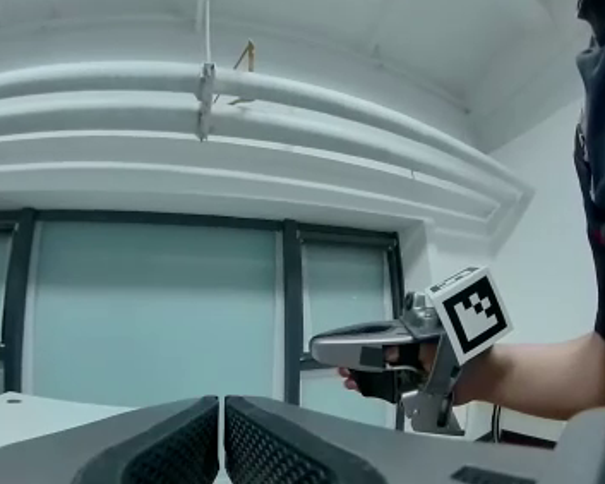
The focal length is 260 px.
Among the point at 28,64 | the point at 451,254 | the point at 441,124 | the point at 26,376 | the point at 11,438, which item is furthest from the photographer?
the point at 441,124

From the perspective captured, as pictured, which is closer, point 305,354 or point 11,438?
point 11,438

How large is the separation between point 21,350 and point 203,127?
1660 mm

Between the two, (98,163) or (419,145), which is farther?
(419,145)

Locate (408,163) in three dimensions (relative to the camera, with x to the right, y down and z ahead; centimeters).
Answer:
(66.9, -48.0, 164.0)

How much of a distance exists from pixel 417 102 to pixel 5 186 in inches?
130.76

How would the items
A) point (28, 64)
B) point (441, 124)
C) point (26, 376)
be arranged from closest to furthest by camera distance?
point (26, 376) → point (28, 64) → point (441, 124)

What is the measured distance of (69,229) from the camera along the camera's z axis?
3.917 feet

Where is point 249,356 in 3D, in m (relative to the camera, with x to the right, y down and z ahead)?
(-0.305, 0.715, 1.503)

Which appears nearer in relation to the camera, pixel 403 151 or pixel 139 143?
pixel 139 143

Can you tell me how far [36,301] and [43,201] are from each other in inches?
24.69

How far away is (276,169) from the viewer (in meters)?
1.53

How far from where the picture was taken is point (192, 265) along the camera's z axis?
4.924 ft

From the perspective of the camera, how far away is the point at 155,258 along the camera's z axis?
55.28 inches

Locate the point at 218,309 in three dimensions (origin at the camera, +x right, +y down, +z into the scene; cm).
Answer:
(-50.4, 41.9, 149.6)

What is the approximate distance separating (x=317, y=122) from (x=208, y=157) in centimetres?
60.6

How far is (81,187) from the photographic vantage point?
1.01 m

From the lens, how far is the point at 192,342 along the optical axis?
137.0cm

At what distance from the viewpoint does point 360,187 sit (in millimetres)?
1811

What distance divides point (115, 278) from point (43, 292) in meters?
0.49

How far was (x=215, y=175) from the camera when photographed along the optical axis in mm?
1362

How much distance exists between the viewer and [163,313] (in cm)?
133.8

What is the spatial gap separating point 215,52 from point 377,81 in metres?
1.44
